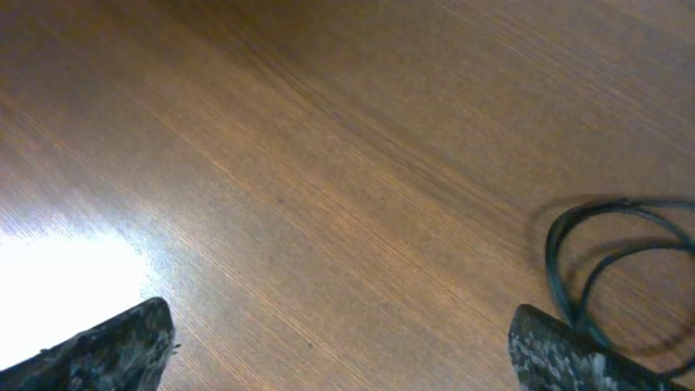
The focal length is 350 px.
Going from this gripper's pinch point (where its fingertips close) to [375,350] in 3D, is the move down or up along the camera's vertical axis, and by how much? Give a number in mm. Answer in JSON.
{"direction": "down", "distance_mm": 99}

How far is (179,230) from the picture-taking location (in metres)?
0.340

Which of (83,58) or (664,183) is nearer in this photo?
(664,183)

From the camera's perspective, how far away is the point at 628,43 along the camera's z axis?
0.350 meters

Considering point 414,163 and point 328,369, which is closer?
point 328,369

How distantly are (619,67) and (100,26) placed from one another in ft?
1.831

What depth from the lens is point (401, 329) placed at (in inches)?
12.07

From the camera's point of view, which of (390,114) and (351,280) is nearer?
(351,280)

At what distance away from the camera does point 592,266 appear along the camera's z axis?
30.6 cm

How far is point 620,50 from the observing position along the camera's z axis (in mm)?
349

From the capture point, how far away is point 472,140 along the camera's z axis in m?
0.339

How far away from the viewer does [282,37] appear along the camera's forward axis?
37.9cm

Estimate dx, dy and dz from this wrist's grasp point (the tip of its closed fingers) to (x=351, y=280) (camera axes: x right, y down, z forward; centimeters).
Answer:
(0.3, 4.2, 22.3)

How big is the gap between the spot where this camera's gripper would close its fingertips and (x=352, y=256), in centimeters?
22.9

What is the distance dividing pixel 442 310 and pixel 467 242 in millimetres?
64

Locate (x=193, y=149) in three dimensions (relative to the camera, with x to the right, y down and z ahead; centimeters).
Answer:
(-15.7, -4.8, 35.7)

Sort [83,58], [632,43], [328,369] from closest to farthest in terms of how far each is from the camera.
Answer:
[328,369] < [632,43] < [83,58]

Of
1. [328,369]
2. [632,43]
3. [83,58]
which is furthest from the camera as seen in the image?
[83,58]

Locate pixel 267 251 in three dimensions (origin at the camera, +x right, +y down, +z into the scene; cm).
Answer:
(-7.6, 5.1, 33.0)

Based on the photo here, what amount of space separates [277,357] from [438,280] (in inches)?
6.18

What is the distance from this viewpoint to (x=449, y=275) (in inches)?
12.34

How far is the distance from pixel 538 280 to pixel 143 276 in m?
0.361

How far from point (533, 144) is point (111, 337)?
0.355m

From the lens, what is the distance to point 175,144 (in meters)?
0.360

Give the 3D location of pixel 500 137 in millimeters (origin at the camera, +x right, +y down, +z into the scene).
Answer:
(146, -57, 338)

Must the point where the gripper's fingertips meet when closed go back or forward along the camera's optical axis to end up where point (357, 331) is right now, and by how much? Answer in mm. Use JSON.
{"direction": "forward", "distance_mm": 213}

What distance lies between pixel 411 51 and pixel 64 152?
1.242 feet
